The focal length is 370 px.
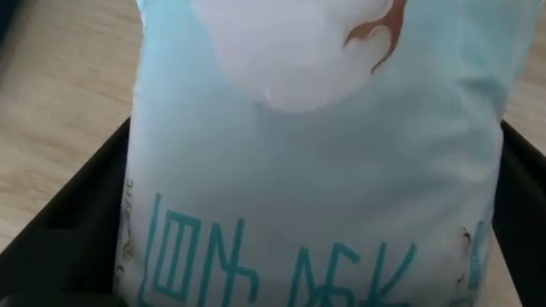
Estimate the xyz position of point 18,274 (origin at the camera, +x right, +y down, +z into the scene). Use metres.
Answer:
(-0.045, 0.022, 0.069)

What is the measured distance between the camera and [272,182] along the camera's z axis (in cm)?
7.1

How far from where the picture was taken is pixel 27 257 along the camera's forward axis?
2.81 inches

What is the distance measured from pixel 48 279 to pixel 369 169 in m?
0.06

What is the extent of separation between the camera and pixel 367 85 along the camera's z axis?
0.226ft

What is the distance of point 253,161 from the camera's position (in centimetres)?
7.1

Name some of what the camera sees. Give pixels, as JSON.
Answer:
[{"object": "pack", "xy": [332, 65]}]

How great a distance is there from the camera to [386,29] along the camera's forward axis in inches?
2.69

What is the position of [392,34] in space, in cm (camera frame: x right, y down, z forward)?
(2.3, -2.2, 6.8)

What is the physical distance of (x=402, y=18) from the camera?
68 millimetres

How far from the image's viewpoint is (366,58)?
0.225ft

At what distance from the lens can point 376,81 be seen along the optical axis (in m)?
0.07
